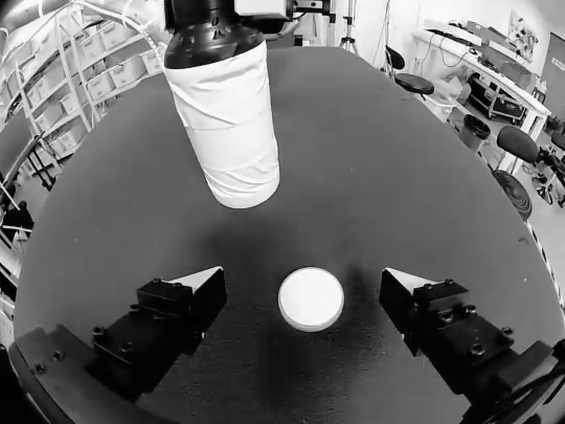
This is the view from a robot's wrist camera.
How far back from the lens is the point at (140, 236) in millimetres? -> Depth: 174 mm.
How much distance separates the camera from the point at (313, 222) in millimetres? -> The depth is 167 mm.
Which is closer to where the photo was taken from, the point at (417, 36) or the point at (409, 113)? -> The nearer one is the point at (409, 113).
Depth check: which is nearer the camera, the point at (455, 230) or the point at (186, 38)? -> The point at (186, 38) is in front.
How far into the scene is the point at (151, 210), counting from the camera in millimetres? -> About 191 mm from the camera.
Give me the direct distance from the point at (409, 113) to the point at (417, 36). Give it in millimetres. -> About 2203 mm.
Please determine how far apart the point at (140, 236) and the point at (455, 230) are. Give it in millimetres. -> About 277 mm.
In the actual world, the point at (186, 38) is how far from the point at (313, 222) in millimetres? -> I'd say 148 mm.
